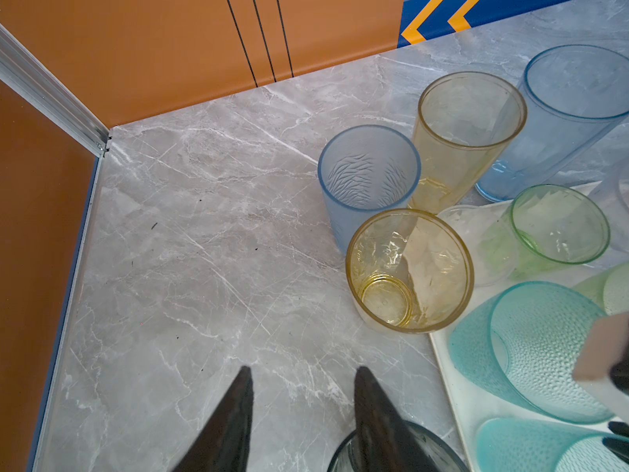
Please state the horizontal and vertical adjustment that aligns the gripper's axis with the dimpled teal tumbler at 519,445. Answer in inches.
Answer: Right by 5.9 in, down by 4.6 in
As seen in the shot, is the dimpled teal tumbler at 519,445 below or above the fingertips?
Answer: Below
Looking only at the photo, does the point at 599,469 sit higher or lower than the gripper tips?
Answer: Lower
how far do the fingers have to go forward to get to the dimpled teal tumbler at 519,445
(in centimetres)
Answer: 3.8 cm
